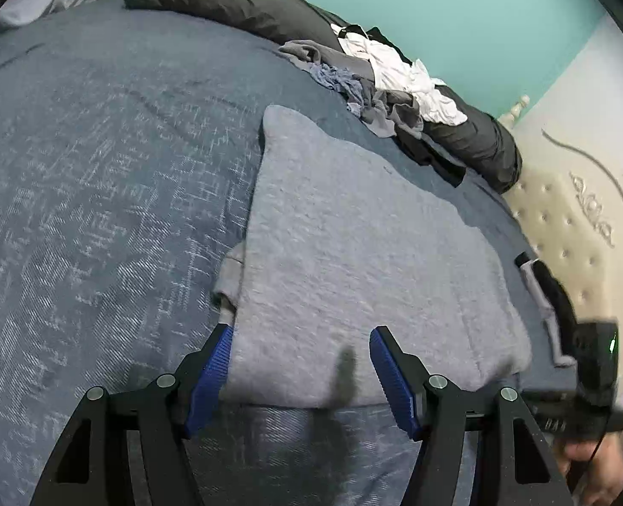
Query: distance from camera to the spot at pixel (526, 288)?
Result: Judging by eye, the spot at pixel (526, 288) is 58.6 cm from the camera.
Query: Work out how far the spot at pixel (405, 68) is from the camera's viewpoint.
Result: The estimated depth of the spot at pixel (405, 68) from the camera is 72.1 cm.
Query: Are the camera and the spot at pixel (176, 411) less than 3 cm apart? Write 1 for yes and 0 for no.
Result: 0
Query: Could you check if the spot at pixel (412, 468) is closer to the camera than 7 cm? Write 1 for yes and 0 for no.
Result: 0
